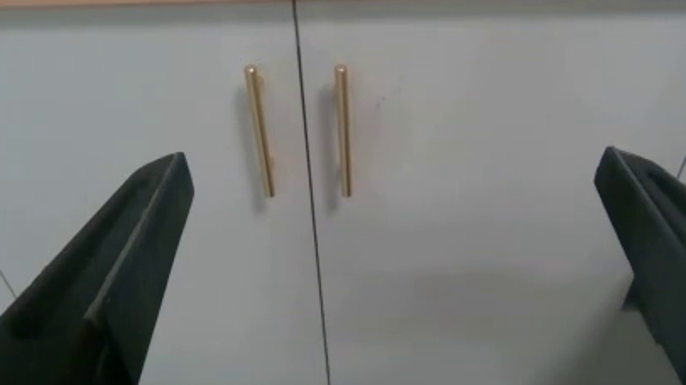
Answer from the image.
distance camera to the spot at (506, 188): 562 mm
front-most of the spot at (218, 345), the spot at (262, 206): the spot at (262, 206)
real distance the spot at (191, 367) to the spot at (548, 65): 615 mm
